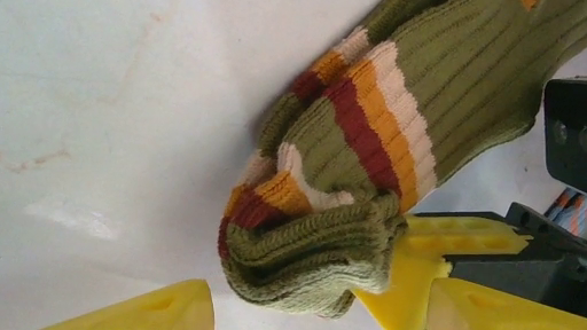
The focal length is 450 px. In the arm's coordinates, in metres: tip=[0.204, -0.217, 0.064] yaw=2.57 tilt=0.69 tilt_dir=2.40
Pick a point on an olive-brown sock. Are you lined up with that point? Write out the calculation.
Olive-brown sock: at (427, 91)
Where the gripper would land if it went straight down: (231, 212)
Error right in the picture ≈ 0.076 m
Error up in the picture ≈ 0.011 m
Picture right, in the arm's axes = (cos(yaw), sin(yaw)) = (cos(2.57), sin(2.57)) = (-0.841, 0.541)
Picture up, in the arm's axes = (-sin(yaw), cos(yaw)) = (-0.541, -0.841)
Move = error right × picture right + error up × picture up = 0.076 × (-0.841, 0.541) + 0.011 × (-0.541, -0.841) = (-0.070, 0.032) m
Goal = tip + move = (0.204, -0.217) + (-0.070, 0.032) = (0.134, -0.185) m
Distance to move = √((-0.070)² + 0.032²) = 0.077 m
Lined up (within 0.02 m)? 0.077 ≥ 0.02, so no
